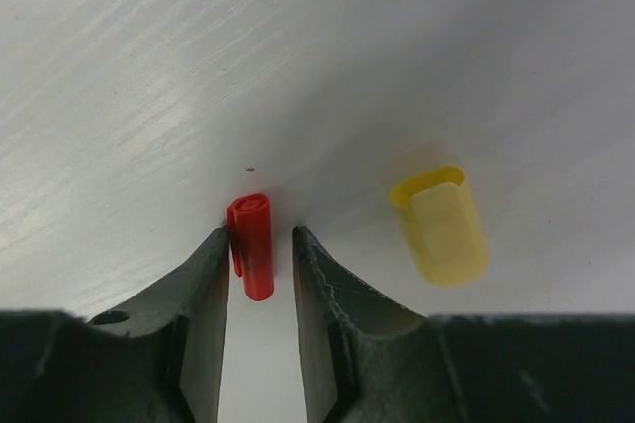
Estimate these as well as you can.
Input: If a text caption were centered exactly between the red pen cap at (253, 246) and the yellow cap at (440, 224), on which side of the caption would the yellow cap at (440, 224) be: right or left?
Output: right
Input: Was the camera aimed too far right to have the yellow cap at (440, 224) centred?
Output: no
